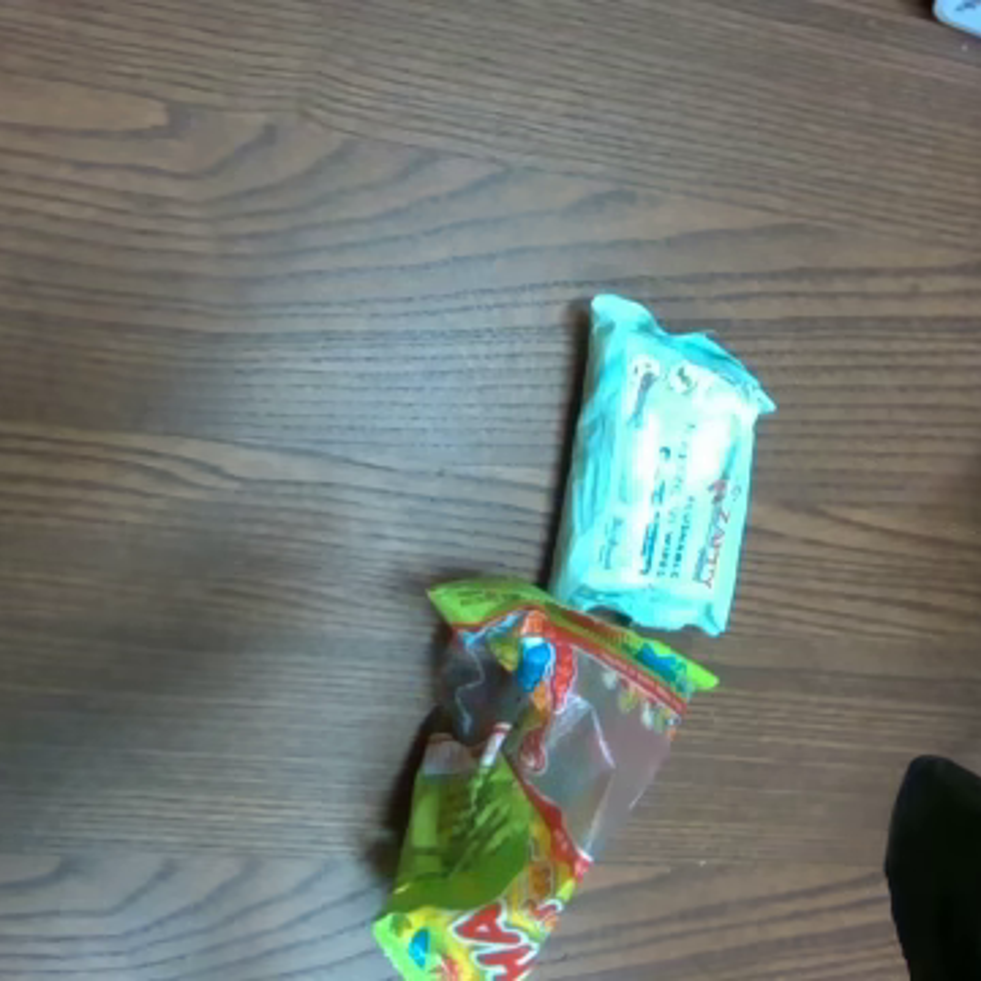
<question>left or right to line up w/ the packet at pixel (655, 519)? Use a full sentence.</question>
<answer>With the gripper as reference, the packet at pixel (655, 519) sits to the right.</answer>
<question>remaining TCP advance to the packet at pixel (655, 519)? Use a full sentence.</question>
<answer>Counting only the direction the gripper points, the packet at pixel (655, 519) is ahead of the jaw tips by 230 millimetres.</answer>
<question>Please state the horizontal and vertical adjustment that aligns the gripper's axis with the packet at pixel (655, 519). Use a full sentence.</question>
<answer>To center the packet at pixel (655, 519) on the tool axis, the gripper moves 93 millimetres to the right and 86 millimetres down.</answer>
